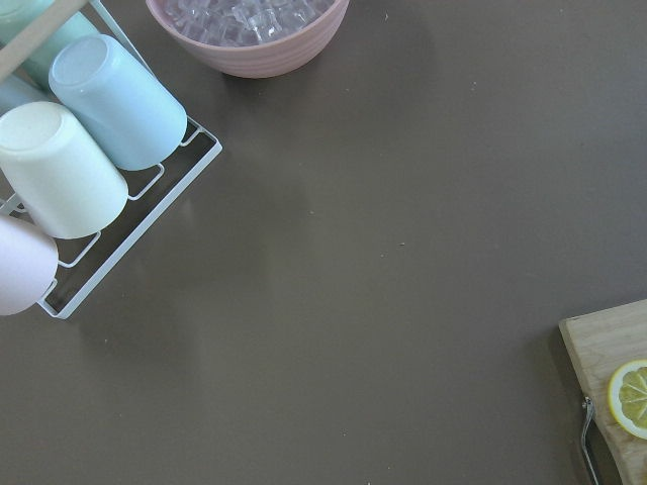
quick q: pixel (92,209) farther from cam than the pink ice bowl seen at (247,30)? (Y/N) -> N
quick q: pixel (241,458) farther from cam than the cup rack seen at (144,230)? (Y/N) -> N
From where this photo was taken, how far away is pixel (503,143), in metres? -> The depth is 0.447 m.
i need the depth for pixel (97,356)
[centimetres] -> Depth: 42.6 cm.
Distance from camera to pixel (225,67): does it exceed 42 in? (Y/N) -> N
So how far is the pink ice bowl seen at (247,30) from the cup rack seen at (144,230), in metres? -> They're about 0.212 m apart.
